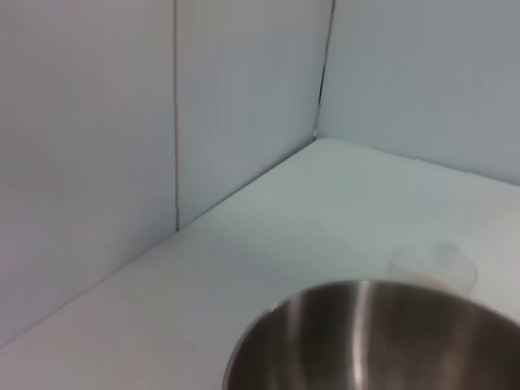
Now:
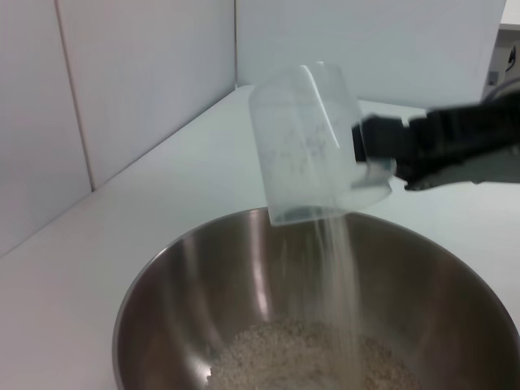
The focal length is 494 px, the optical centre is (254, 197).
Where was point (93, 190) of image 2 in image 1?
[177, 230]
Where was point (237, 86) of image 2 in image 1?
[317, 138]
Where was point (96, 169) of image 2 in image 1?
[184, 209]
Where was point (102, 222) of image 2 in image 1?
[187, 262]
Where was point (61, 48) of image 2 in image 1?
[171, 96]
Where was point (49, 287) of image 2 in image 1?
[136, 324]
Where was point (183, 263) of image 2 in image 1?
[281, 324]
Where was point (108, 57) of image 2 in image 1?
[209, 105]
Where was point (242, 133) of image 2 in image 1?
[322, 185]
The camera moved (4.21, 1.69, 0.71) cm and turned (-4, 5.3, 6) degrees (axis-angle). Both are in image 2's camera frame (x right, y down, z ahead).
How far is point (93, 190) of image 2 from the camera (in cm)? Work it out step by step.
Same point in image 1: (177, 230)
Lens distortion: small
Without the rotation = (177, 230) rotated by (4, -5.3, -6) degrees = (132, 206)
Shift in x = 132 - 93 = 39 px
Pixels from centre = 132 - 254 = -122 px
Depth = (focal length * move right - pixels from centre * move ahead) / shift = (494 * 4.21 - (-122) * 0.71) / 39 = (2079.74 - (-86.62)) / 39 = 2166.36 / 39 = 55.5 cm
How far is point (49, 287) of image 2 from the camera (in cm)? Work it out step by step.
Same point in image 1: (136, 324)
Lens distortion: small
Without the rotation = (136, 324) rotated by (4, -5.3, -6) degrees = (101, 305)
Shift in x = 101 - 49 = 52 px
Pixels from centre = 101 - 254 = -153 px
Depth = (focal length * move right - pixels from centre * move ahead) / shift = (494 * 4.21 - (-153) * 0.71) / 52 = (2079.74 - (-108.63)) / 52 = 2188.37 / 52 = 42.1 cm
